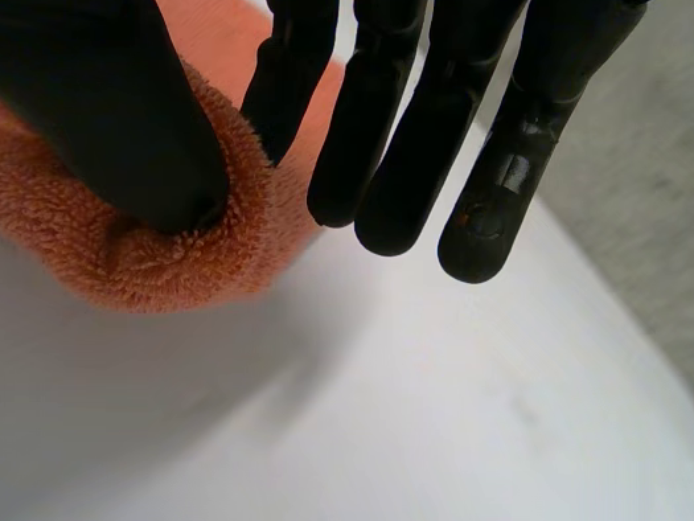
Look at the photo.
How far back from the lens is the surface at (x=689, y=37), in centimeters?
52.6 cm
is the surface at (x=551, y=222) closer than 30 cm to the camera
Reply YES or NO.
NO
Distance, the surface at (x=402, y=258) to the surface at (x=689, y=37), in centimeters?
43.9 cm
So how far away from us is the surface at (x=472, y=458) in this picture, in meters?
0.232 m
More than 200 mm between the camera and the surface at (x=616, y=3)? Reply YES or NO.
NO
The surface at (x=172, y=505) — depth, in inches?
5.1 in
